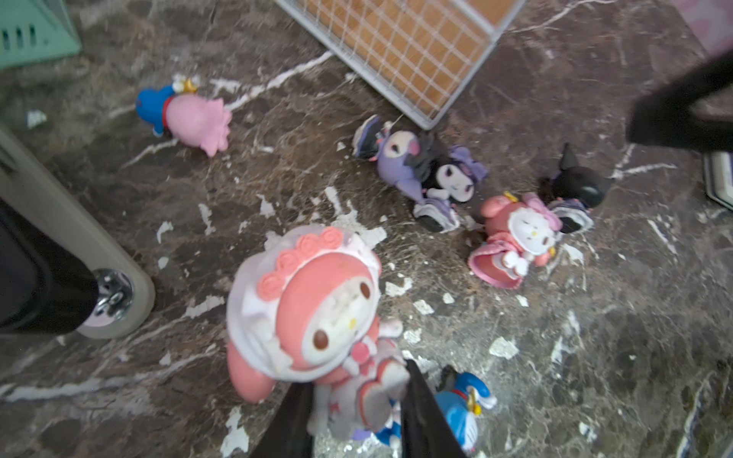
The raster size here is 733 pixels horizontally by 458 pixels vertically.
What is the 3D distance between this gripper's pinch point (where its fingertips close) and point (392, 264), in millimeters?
97

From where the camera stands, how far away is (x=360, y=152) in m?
0.183

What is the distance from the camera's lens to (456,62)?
166 mm

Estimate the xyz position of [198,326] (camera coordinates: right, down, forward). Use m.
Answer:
(-0.093, 0.054, 0.150)

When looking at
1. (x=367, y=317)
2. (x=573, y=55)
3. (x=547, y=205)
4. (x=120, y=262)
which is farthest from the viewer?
(x=573, y=55)

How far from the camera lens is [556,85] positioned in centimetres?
27.2

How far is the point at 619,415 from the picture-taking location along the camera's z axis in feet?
0.645

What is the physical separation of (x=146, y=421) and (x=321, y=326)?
0.460 ft

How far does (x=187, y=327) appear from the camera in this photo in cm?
14.9

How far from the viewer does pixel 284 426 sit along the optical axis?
62mm

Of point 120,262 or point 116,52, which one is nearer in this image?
point 120,262

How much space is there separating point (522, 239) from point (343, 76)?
7.19 inches

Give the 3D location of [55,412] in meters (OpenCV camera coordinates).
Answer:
(-0.152, 0.087, 0.128)

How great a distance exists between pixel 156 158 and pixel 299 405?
0.576 feet

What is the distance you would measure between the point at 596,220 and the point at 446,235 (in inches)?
6.26

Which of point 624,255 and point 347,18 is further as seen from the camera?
point 624,255

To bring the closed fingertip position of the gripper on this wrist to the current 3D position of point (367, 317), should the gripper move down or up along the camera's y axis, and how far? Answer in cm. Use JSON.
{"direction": "up", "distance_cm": 2.4}

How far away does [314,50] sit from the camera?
0.215 metres

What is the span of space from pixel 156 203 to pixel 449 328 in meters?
0.210

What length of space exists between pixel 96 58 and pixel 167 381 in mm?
203

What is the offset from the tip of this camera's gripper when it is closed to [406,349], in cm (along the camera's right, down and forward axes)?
(3.2, 2.7, 7.8)

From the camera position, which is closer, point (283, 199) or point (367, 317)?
point (367, 317)

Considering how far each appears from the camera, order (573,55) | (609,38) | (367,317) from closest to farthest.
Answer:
1. (367,317)
2. (573,55)
3. (609,38)

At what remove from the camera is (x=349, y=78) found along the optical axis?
217 millimetres

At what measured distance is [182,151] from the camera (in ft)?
0.564

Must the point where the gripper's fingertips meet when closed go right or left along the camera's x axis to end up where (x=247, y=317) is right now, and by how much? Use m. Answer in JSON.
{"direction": "left", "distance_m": 0.029}

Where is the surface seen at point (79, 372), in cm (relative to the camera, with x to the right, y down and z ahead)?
(-14.6, 7.1, 13.4)
